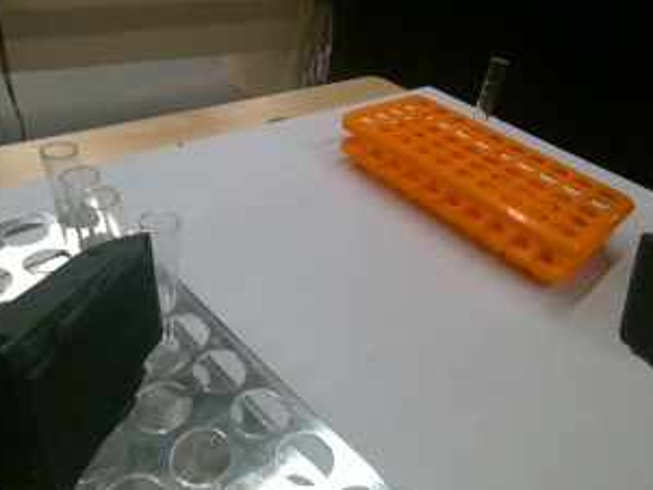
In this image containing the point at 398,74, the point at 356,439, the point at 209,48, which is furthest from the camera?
the point at 209,48

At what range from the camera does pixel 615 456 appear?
252 millimetres

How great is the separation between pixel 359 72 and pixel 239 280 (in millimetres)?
1329

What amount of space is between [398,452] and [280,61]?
74.60 inches

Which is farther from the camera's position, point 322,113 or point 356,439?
point 322,113

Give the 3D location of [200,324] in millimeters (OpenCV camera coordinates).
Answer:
(-51, 32, 193)

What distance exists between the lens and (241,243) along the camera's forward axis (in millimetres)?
349

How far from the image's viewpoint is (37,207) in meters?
0.348

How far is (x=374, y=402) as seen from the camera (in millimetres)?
259

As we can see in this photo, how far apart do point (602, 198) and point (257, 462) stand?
0.357 meters

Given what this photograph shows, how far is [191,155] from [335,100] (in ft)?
0.875

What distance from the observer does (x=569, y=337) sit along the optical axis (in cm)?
32.1

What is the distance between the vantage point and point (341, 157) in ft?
1.558

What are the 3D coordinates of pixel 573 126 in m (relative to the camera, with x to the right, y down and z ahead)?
(0.592, -0.283, 1.102)

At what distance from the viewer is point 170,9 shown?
4.953ft

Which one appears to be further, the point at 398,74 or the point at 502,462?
the point at 398,74

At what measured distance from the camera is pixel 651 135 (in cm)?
97.7

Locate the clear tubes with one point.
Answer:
(100, 211)
